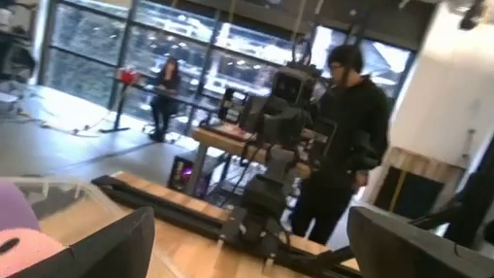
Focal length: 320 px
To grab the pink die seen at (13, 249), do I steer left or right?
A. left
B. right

A

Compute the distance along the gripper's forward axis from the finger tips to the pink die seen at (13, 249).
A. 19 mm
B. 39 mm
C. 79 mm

C

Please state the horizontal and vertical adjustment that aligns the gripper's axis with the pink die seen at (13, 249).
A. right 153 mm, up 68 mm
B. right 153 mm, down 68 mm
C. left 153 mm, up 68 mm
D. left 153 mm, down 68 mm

D

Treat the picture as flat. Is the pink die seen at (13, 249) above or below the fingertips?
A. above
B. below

B

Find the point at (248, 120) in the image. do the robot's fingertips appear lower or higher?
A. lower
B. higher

A

